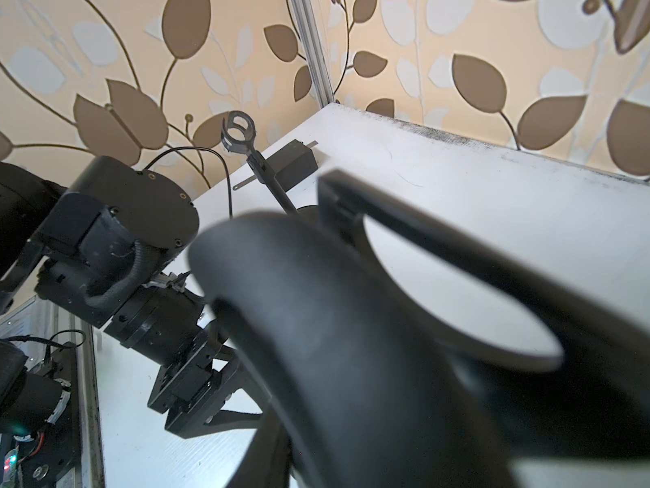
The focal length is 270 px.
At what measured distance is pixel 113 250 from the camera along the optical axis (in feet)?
0.584

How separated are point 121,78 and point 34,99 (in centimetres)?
14.0

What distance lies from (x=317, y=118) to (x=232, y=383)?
65.4cm

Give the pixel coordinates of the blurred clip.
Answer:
[347,338]

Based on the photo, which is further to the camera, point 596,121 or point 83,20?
point 83,20

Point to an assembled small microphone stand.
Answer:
[239, 132]

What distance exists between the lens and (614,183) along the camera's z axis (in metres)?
0.363

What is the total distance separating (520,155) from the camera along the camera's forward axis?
1.424 ft

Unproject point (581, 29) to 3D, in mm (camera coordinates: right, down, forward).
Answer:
(307, -240, 326)

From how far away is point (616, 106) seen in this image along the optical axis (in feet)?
1.138

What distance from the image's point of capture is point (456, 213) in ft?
1.336

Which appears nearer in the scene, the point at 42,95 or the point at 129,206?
the point at 129,206

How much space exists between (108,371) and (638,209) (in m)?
0.745

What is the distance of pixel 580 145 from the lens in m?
0.400

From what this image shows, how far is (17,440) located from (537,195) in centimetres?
75.3

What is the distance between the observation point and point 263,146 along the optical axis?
75.4 cm

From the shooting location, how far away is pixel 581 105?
37.1 centimetres

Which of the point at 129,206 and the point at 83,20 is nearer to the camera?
the point at 129,206

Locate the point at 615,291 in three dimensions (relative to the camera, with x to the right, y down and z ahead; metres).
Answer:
(0.301, 0.046, 0.288)
